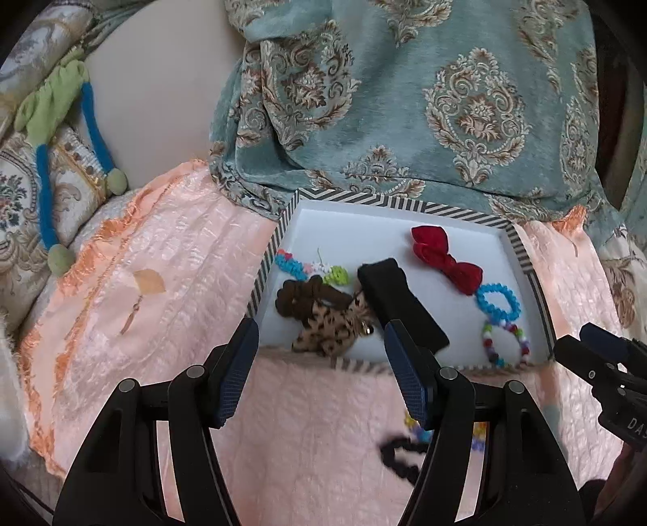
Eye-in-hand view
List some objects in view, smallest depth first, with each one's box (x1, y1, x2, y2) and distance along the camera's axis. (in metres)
1. black scrunchie: [380, 436, 429, 485], 0.138 m
2. multicolored beaded bracelet: [404, 411, 487, 452], 0.147 m
3. multicolored beaded bracelet: [482, 320, 530, 368], 0.200 m
4. blue beaded bracelet: [475, 283, 521, 325], 0.227 m
5. brown scrunchie: [275, 275, 353, 328], 0.237 m
6. red velvet bow: [411, 226, 482, 295], 0.274 m

